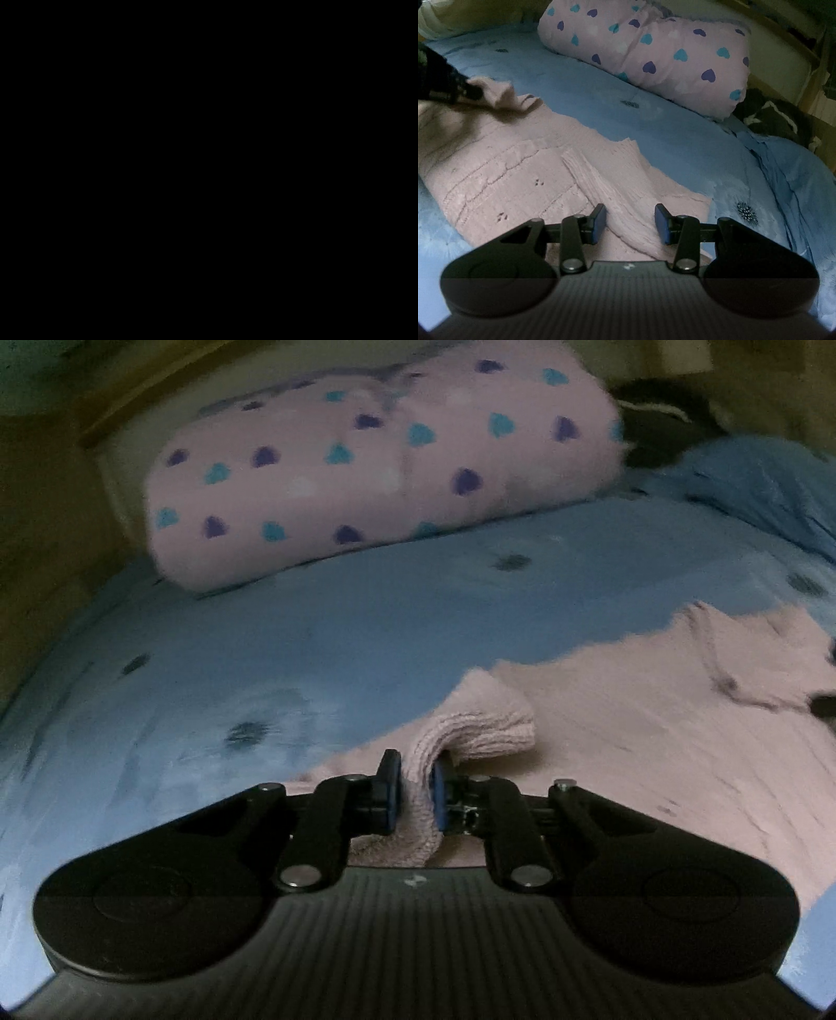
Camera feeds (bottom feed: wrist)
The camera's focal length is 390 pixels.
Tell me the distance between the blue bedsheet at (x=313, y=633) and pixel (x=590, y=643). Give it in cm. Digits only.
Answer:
29.1
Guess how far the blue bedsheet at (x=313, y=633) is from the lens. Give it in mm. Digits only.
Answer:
429
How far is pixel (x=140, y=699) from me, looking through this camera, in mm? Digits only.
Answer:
415
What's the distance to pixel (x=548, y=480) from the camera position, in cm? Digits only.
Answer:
54.1
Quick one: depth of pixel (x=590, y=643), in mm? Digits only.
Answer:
292
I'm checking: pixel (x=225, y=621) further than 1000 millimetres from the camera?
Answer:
nope
